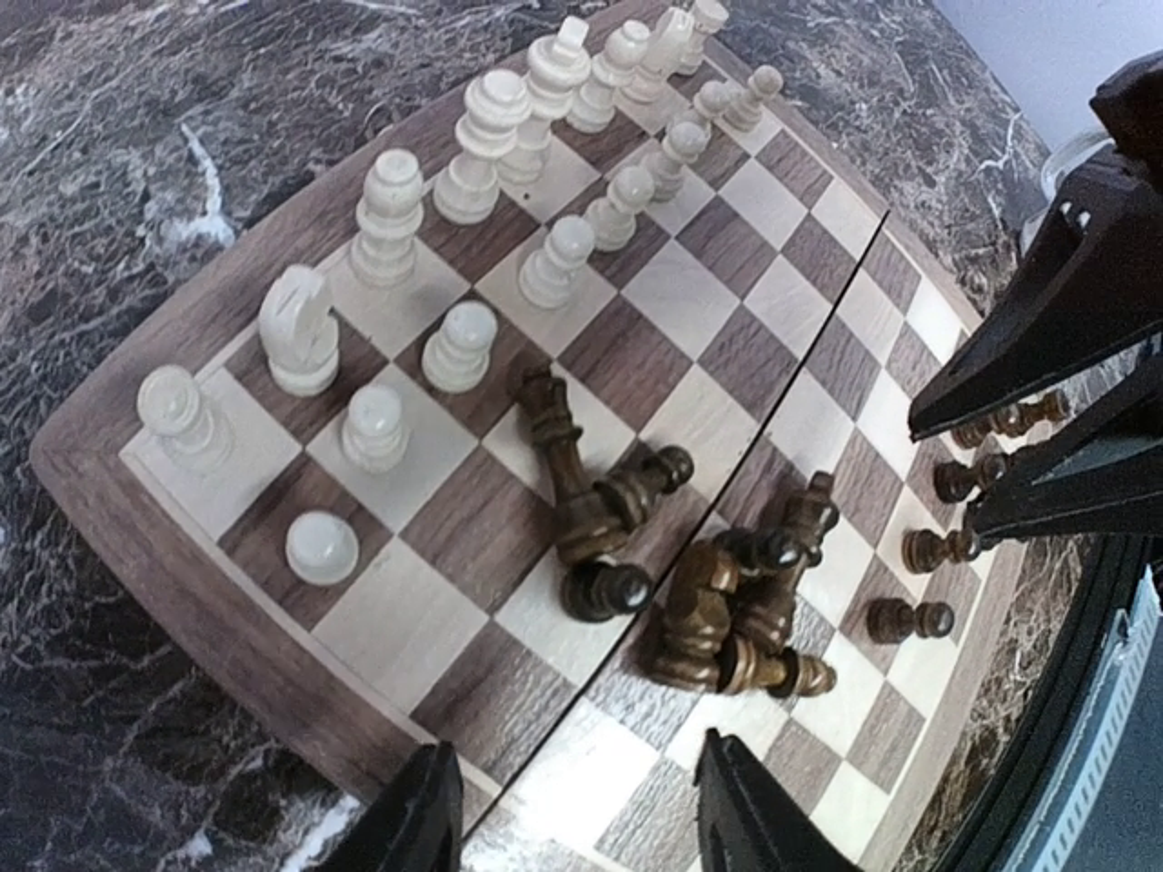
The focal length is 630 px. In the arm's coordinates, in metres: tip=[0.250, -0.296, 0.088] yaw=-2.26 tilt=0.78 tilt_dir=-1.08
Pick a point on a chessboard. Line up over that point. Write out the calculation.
Chessboard: pixel (765, 327)
Spot straight below the gripper: (506, 723)
Offset right in the picture ≈ 0.082 m
Offset up in the picture ≈ 0.113 m
Picture right, in the arm's axes = (cos(yaw), sin(yaw)) = (cos(-2.26), sin(-2.26)) = (-0.636, -0.772)
Picture up, in the arm's axes = (-sin(yaw), cos(yaw)) = (0.772, -0.636)
Move = offset right · picture right + offset up · picture up = 0.082 · (-0.636, -0.772) + 0.113 · (0.772, -0.636) = (0.035, -0.135) m
New position = tip + move = (0.250, -0.296) + (0.035, -0.135) = (0.285, -0.431) m
Distance to move = √(0.035² + (-0.135)²) = 0.139 m
Lined up before the move (within 0.02 m)? 0.139 ≥ 0.02, so no
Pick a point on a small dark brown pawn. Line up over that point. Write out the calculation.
Small dark brown pawn: pixel (600, 591)
Spot straight below the gripper: (506, 723)
Offset right in the picture ≈ 0.014 m
Offset up in the picture ≈ 0.031 m
Picture right, in the arm's axes = (cos(yaw), sin(yaw)) = (cos(-2.26), sin(-2.26)) = (-0.636, -0.772)
Picture up, in the arm's axes = (-sin(yaw), cos(yaw)) = (0.772, -0.636)
Move = offset right · picture right + offset up · picture up = 0.014 · (-0.636, -0.772) + 0.031 · (0.772, -0.636) = (0.015, -0.031) m
New position = tip + move = (0.250, -0.296) + (0.015, -0.031) = (0.265, -0.327) m
Distance to move = √(0.015² + (-0.031)²) = 0.034 m
Lined up before the move (within 0.02 m)? 0.034 ≥ 0.02, so no
